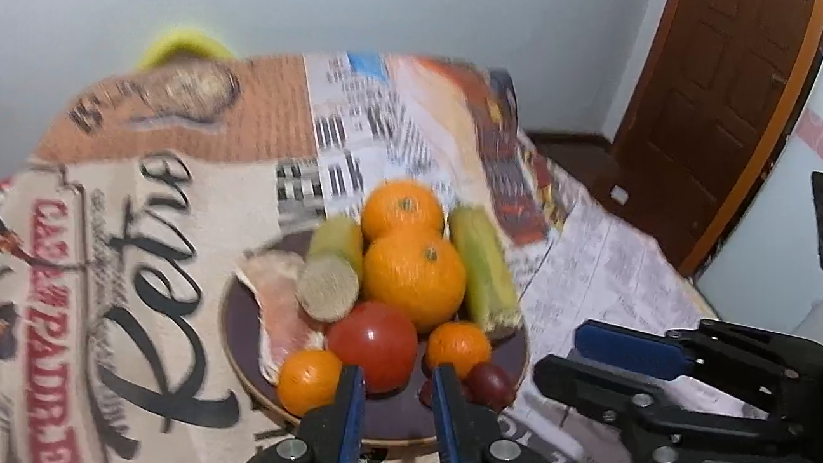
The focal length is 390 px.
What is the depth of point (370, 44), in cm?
114.2
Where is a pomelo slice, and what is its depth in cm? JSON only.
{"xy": [286, 299], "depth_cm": 21.6}
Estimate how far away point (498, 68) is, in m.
1.30
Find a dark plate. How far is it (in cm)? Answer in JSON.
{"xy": [239, 337], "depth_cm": 19.9}
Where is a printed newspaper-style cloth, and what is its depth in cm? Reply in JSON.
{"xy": [115, 261], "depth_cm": 23.5}
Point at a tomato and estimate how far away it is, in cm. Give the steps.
Position in the image: (373, 343)
Edges: (350, 314), (409, 379)
Apparent span = sqrt((409 - 350)^2 + (379 - 314)^2) = 88 px
True span ≈ 4.6 cm
Depth = focal length * true span / apparent span = 390 * 4.6 / 88 = 20.4 cm
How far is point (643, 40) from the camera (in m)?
1.46
